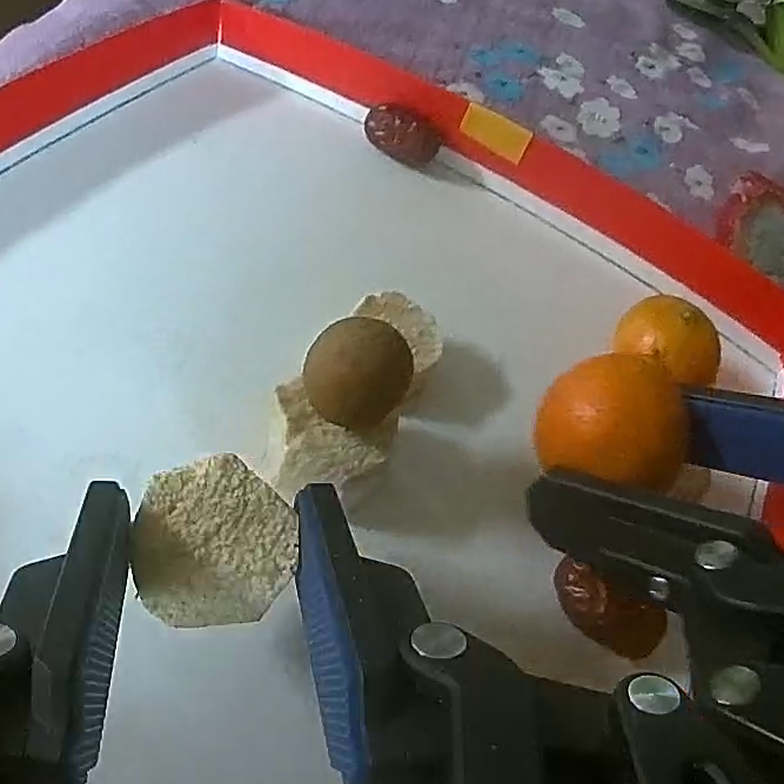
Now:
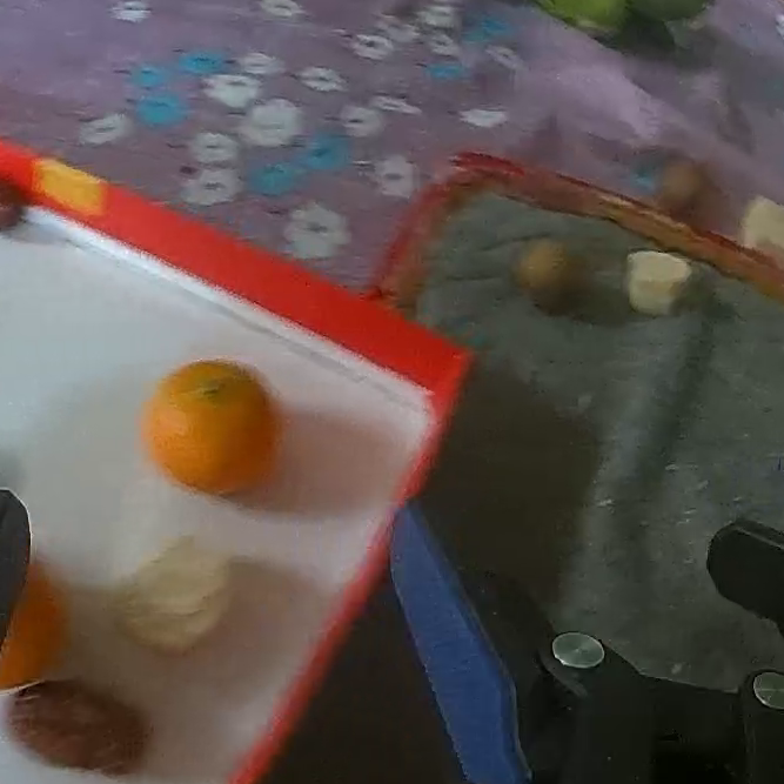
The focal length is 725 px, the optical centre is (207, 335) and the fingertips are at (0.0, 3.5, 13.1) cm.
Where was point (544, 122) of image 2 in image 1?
out of view
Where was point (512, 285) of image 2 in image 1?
out of view
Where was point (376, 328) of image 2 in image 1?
[752, 293]
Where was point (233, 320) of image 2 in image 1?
[630, 276]
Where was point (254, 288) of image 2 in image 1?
[656, 250]
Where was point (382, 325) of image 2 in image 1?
[757, 291]
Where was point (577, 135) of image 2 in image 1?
out of view
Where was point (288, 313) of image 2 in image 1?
[682, 275]
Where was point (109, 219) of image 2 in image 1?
[523, 170]
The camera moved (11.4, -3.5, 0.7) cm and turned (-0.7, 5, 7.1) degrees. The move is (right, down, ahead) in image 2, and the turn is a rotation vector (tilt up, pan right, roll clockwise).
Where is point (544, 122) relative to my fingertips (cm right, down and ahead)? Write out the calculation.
Match in image 1: out of view, so can't triangulate
Estimated depth: about 29.0 cm
Right of the camera: about 15.1 cm
Down from the camera: about -9.5 cm
From the fingertips = (right, down, depth) - fingertips = (15.1, -9.5, 29.0) - (0.0, 3.5, 13.1) = (15.1, -13.0, 15.9) cm
Is that point where the fingertips would close? no
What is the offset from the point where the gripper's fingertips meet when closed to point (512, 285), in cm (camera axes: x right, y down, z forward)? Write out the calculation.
Match in image 1: out of view, so can't triangulate
Estimated depth: about 23.8 cm
Right of the camera: about 10.7 cm
Down from the camera: about -1.7 cm
From the fingertips = (right, down, depth) - fingertips = (10.7, -1.7, 23.8) - (0.0, 3.5, 13.1) = (10.7, -5.2, 10.7) cm
Is that point where the fingertips would close? no
